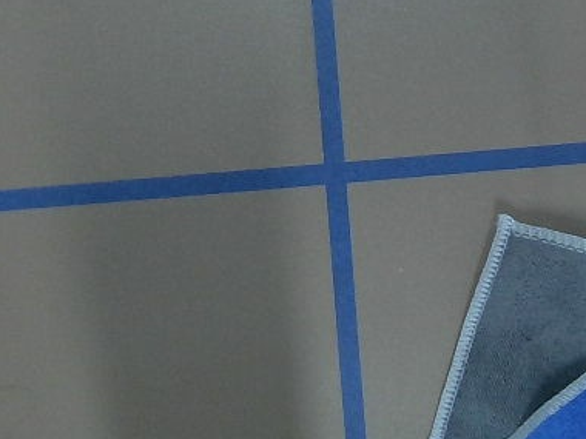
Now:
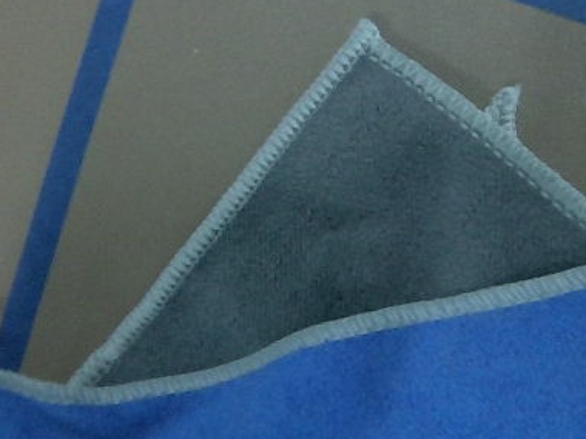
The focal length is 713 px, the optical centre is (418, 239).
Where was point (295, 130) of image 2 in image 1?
[486, 293]
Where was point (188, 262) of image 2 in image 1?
[451, 396]
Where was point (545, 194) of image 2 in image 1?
out of view
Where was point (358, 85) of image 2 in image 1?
[515, 254]
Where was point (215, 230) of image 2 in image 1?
[459, 370]
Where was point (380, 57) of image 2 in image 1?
[520, 233]
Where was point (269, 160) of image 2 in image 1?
[476, 317]
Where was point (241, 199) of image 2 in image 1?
[468, 346]
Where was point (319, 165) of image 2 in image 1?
[509, 307]
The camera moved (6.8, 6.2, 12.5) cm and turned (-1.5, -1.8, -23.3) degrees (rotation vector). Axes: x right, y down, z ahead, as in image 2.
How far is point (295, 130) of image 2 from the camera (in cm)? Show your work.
In image 1: (486, 293)
Lens distortion: small
With the camera's turn undone = (486, 293) rotated by (1.5, 1.8, 23.3) degrees = (485, 302)
Parallax in x = 485 − 295 = 190 px
Pixels from centre = 485 − 418 = 67 px
Depth = (focal length × move right − pixels from centre × move ahead) ÷ parallax = (713 × 6.8 − 67 × 12.5) ÷ 190 = (4848.4 − 837.5) ÷ 190 = 4010.9 ÷ 190 = 21.1 cm
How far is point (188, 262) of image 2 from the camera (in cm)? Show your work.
In image 1: (451, 396)
Lens distortion: small
With the camera's turn undone = (451, 396) rotated by (1.5, 1.8, 23.3) degrees = (412, 382)
Parallax in x = 412 − 188 = 224 px
Pixels from centre = 412 − 418 = -6 px
Depth = (focal length × move right − pixels from centre × move ahead) ÷ parallax = (713 × 6.8 − (-6) × 12.5) ÷ 224 = (4848.4 − (-75)) ÷ 224 = 4923.4 ÷ 224 = 22.0 cm
